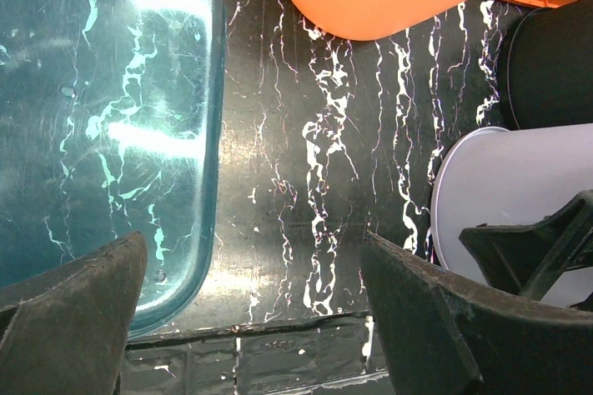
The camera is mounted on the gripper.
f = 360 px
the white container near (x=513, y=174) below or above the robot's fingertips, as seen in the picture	above
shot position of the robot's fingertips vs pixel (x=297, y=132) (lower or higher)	lower
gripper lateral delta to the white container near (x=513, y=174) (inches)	10.9 right
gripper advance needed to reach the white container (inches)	7.2
